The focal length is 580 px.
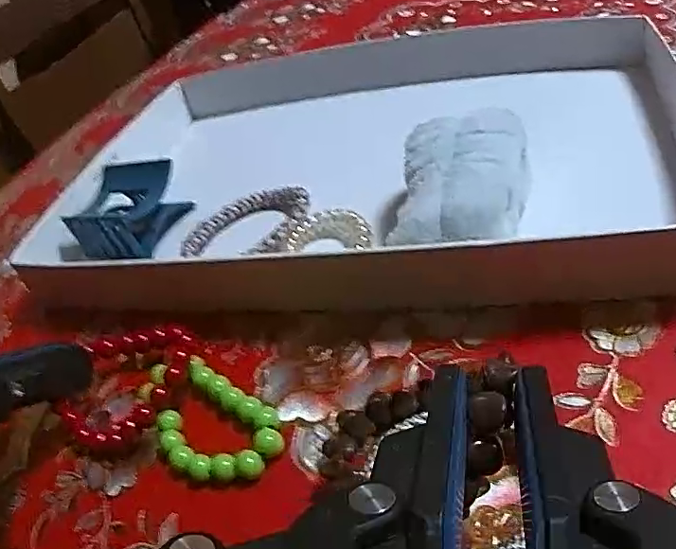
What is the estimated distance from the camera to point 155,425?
0.696ft

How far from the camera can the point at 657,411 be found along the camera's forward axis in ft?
0.500

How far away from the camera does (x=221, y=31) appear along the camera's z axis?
0.655 meters

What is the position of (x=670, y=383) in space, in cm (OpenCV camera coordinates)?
(10.1, 3.6, 15.7)

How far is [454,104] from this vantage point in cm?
33.2

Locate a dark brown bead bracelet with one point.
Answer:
[487,411]

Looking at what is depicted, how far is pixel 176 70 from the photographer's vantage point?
58.3 centimetres

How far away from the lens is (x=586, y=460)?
85mm

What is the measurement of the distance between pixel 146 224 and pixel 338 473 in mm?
184

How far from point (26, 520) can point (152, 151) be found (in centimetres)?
27.0

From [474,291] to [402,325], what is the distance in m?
0.031

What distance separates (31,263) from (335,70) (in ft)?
0.760

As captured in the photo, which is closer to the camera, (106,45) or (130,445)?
(130,445)

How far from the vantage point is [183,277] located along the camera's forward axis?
237mm

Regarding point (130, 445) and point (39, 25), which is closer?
point (130, 445)

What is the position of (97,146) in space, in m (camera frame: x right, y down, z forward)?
(-0.217, -0.107, 0.479)

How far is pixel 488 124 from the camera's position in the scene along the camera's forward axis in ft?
0.733

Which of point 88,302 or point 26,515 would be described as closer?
point 26,515
